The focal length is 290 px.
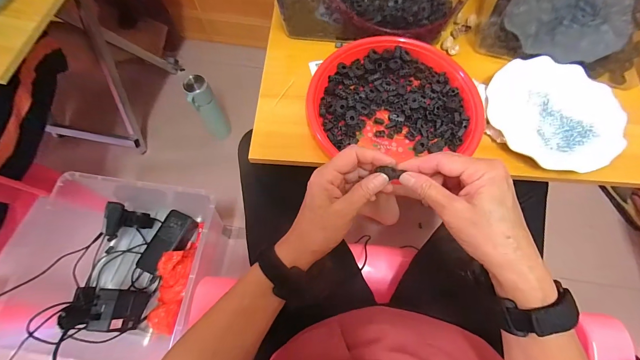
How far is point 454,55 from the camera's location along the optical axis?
1.592 feet

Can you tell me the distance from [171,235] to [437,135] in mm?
549

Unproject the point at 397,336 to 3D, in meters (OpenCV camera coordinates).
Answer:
(0.089, 0.180, 0.335)

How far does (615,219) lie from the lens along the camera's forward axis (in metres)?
0.886

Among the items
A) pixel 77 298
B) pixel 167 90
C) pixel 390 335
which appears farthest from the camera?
pixel 167 90

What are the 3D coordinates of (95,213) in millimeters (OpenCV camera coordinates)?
(-491, 73, 639)

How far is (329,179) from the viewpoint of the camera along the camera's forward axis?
0.285m

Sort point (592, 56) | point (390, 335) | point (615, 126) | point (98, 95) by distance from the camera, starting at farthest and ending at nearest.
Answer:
point (98, 95)
point (592, 56)
point (615, 126)
point (390, 335)

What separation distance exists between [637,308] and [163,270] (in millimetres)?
1255

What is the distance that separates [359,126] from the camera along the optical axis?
41.0 cm

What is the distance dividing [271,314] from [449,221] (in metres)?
0.194

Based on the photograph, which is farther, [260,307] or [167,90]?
[167,90]

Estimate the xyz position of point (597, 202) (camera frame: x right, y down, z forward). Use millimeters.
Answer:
(857, 70, 902)

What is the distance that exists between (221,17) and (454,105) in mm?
1019

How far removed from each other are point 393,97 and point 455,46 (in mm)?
160

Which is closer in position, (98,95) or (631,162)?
(631,162)

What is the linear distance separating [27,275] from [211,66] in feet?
3.060

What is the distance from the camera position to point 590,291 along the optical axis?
877 mm

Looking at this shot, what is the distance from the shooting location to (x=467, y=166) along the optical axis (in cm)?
25.2

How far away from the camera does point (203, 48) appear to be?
1.157 m

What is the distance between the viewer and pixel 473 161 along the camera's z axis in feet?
0.825

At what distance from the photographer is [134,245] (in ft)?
2.203
